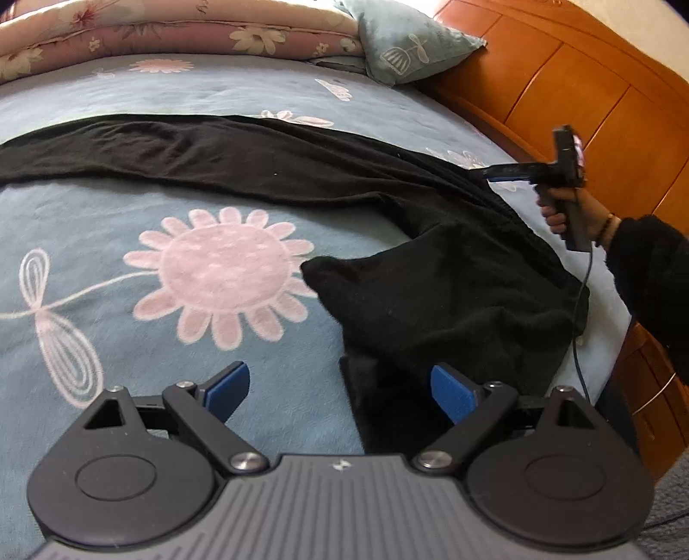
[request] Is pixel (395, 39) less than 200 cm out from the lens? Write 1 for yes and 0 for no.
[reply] 1
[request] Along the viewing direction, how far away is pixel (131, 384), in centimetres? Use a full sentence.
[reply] From where the picture was taken, pixel (131, 384) is about 14.6 cm away.
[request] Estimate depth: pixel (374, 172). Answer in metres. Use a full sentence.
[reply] The estimated depth of pixel (374, 172) from the camera is 0.373 m.
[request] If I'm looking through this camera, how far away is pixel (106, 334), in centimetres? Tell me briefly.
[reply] Measured from the camera, pixel (106, 334) is 15.6 cm away.
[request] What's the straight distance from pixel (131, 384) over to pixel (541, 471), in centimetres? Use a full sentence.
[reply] Measured point to point, pixel (131, 384) and pixel (541, 471) are 18.5 cm apart.
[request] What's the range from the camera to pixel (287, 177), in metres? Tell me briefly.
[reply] In camera coordinates, pixel (287, 177) has a depth of 0.320 m.
